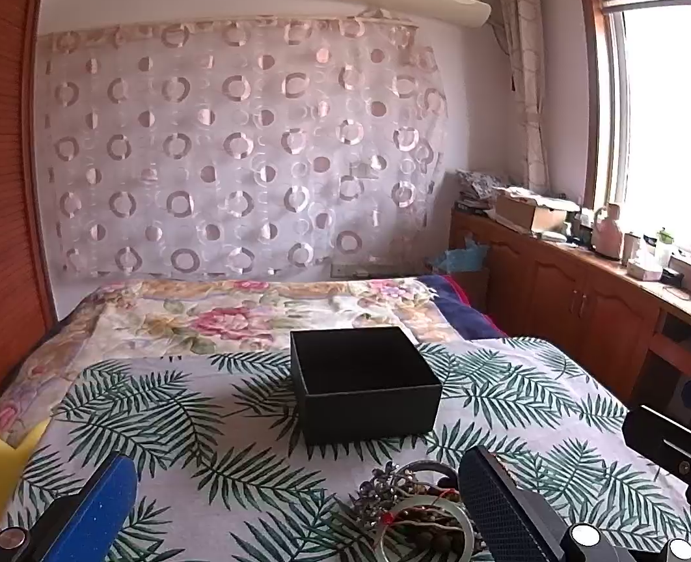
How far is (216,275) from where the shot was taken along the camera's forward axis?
2182 mm

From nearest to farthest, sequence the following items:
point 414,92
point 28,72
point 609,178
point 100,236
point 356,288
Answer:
point 28,72 → point 356,288 → point 609,178 → point 100,236 → point 414,92

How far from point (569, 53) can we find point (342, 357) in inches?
90.72

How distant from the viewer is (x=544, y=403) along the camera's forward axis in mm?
421

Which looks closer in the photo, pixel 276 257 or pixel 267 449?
pixel 267 449

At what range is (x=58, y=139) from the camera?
5.526 ft

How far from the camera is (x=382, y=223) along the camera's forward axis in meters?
2.320

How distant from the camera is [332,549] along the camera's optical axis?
23.3 centimetres

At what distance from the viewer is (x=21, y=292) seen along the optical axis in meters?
0.931

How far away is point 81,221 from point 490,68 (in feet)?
8.580

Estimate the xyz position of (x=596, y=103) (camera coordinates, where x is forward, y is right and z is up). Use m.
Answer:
(1.648, 1.331, 0.973)

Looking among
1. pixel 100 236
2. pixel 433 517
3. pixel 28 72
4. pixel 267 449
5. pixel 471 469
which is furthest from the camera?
pixel 100 236

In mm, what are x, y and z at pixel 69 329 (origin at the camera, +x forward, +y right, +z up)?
(1027, -853, -126)

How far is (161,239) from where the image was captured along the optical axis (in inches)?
80.15

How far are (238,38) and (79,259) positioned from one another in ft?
4.979

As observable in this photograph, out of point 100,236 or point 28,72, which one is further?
point 100,236

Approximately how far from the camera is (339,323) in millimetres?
1284

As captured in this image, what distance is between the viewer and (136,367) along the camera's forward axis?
1.436 feet

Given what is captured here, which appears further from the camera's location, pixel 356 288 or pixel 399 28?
pixel 399 28

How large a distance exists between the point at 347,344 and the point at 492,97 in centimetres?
240.6

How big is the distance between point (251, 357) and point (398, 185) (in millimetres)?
1956

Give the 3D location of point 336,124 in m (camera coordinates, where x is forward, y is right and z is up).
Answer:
(2.102, -0.030, 0.867)

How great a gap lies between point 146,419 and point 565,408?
47.3 centimetres
